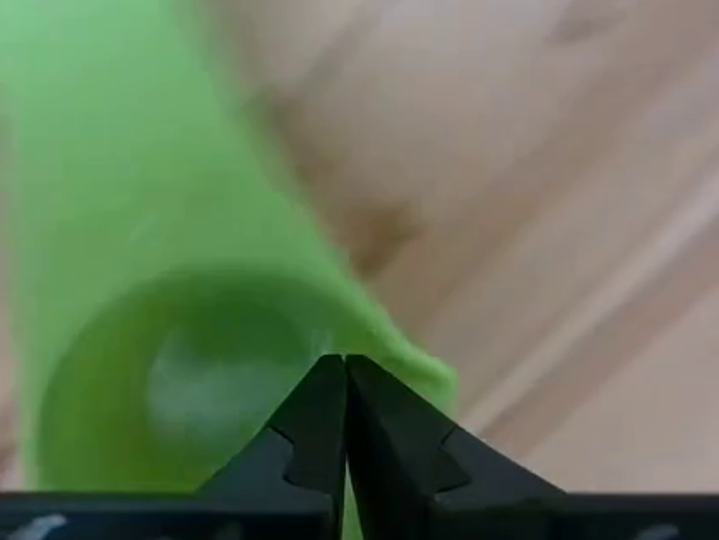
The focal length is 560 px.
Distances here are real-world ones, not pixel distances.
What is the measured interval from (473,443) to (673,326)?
0.09 meters

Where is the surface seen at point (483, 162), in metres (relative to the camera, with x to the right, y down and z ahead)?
(0.025, -0.022, 0.118)

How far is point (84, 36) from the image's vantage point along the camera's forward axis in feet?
0.33

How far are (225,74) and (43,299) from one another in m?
0.06

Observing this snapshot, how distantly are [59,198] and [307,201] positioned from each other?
5.2 cm

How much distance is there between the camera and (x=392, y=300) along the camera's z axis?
0.407 feet

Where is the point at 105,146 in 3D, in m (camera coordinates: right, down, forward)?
(-0.051, -0.025, 0.108)

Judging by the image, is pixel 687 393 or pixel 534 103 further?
pixel 687 393

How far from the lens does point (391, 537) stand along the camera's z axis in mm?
74

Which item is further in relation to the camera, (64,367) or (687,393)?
(687,393)

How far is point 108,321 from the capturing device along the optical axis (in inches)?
4.61

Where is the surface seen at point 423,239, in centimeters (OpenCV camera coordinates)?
(1.3, -0.7, 12.1)

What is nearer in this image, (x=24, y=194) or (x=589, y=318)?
(x=24, y=194)

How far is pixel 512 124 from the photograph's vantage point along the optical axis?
0.12 metres

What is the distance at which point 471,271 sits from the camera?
0.407ft

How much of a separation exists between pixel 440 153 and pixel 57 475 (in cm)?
11.6

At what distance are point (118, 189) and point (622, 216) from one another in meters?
0.11

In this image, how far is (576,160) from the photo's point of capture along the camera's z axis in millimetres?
120

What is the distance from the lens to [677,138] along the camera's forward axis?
0.12 metres

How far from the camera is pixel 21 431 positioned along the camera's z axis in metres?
0.12

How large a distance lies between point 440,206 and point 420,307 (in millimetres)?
23
